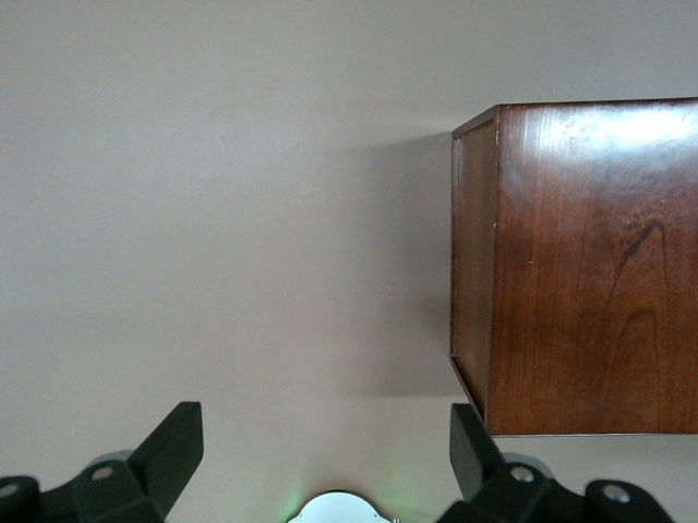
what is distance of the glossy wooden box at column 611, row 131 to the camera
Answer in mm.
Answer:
393
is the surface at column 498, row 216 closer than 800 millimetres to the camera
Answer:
Yes
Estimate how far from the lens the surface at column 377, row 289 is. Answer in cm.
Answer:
64.1
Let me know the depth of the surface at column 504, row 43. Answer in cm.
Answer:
57.3
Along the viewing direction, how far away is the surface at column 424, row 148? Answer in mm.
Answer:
601
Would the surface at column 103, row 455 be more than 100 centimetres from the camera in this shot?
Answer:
No
